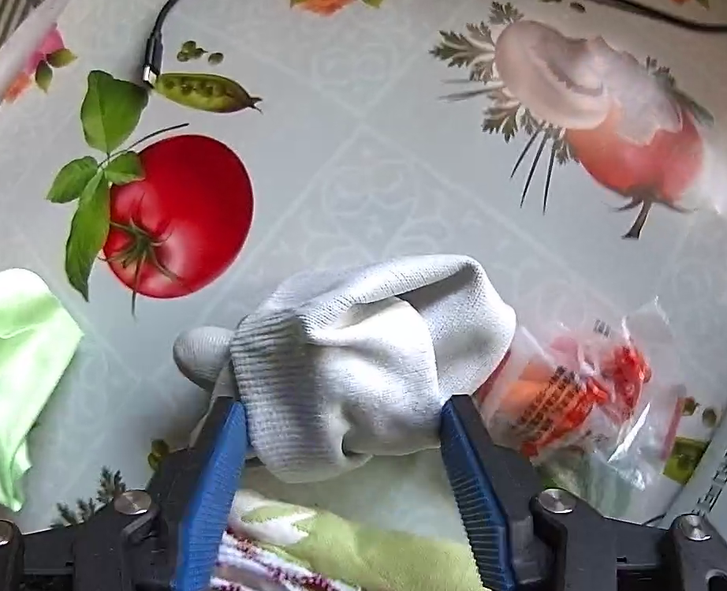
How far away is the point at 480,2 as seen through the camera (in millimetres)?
183

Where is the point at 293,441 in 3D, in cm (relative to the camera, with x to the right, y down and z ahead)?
(-1.8, 3.8, 12.1)

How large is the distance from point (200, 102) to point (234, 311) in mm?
92

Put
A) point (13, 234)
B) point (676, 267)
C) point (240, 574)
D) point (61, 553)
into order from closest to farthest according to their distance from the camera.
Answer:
point (61, 553)
point (240, 574)
point (676, 267)
point (13, 234)

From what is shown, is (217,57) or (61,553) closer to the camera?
(61,553)

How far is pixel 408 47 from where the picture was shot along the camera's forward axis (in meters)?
0.180

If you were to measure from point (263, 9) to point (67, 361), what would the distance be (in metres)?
0.173

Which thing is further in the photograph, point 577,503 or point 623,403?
point 623,403

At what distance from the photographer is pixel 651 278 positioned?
15.4 cm

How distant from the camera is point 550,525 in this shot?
7.2cm

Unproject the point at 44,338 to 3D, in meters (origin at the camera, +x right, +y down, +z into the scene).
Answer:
(-0.118, 0.017, 0.151)

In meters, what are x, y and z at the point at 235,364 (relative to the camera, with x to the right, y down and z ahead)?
(-0.033, 0.018, 0.123)

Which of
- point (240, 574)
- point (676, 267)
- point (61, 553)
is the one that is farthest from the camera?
point (676, 267)

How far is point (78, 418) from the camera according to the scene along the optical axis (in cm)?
16.3

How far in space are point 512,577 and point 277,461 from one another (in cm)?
7.3

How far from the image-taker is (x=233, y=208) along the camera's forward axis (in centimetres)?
17.3

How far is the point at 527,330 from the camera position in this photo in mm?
155

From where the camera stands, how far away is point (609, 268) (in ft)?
0.513

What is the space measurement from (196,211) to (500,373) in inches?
4.83

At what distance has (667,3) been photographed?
178 millimetres

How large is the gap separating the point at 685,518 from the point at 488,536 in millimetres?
39

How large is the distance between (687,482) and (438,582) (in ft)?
0.319

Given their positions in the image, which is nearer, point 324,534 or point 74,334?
point 324,534
